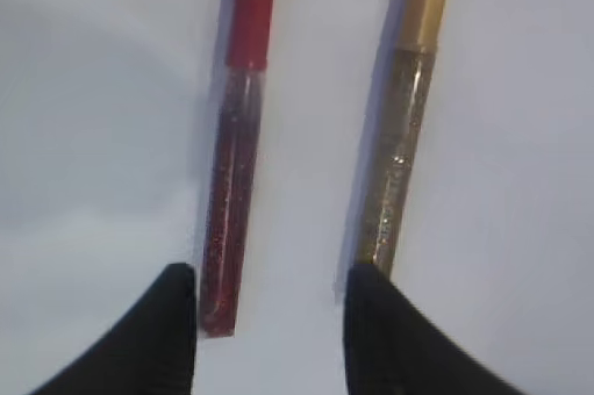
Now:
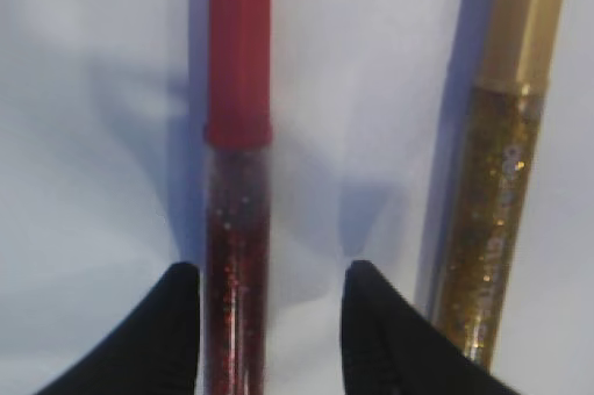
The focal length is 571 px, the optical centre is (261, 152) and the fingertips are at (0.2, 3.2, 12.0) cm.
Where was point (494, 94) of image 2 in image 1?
[404, 51]
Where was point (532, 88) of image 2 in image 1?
[427, 49]
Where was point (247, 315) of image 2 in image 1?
[239, 186]
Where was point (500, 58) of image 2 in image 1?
[408, 30]
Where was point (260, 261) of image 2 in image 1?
[252, 148]
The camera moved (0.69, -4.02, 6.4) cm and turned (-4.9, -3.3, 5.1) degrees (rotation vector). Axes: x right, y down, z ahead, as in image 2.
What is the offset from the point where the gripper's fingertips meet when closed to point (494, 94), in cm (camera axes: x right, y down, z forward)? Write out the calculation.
Match in image 1: (404, 51)
Lens distortion: small
Corrected for the turn = (404, 51) rotated by (4.9, 3.3, -5.1) degrees = (431, -17)
Parallax in y = -17 - 94 = -111 px
Pixels from centre = -17 - 152 = -169 px
Depth = (focal length * move down - pixels from centre * move ahead) / parallax = (571 * (-4.02) - (-169) * 6.4) / (-111) = (-2295.42 - (-1081.6)) / (-111) = -1213.82 / (-111) = 10.9 cm
Right of the camera = (x - centre x) * depth / focal length = (494 - 261) * 10.9 / 571 = 4.4 cm
Down from the camera = (y - centre y) * depth / focal length = (94 - 152) * 10.9 / 571 = -1.1 cm
Offset = (right, down, depth) - fingertips = (4.4, -1.1, 10.9) - (0.2, 3.2, 12.0) = (4.2, -4.3, -1.1) cm
Would the fingertips close on that exact spot? no
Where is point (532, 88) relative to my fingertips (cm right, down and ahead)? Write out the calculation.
Match in image 1: (427, 49)
Lens distortion: small
Corrected for the turn = (427, 49) rotated by (4.9, 3.3, -5.1) degrees = (455, -21)
Parallax in y = -21 - 88 = -109 px
Pixels from centre = -21 - 152 = -173 px
Depth = (focal length * move down - pixels from centre * move ahead) / parallax = (571 * (-4.02) - (-173) * 6.4) / (-109) = (-2295.42 - (-1107.2)) / (-109) = -1188.22 / (-109) = 10.9 cm
Right of the camera = (x - centre x) * depth / focal length = (532 - 261) * 10.9 / 571 = 5.2 cm
Down from the camera = (y - centre y) * depth / focal length = (88 - 152) * 10.9 / 571 = -1.2 cm
Offset = (right, down, depth) - fingertips = (5.2, -1.2, 10.9) - (0.2, 3.2, 12.0) = (5.0, -4.4, -1.1) cm
Would the fingertips close on that exact spot? no
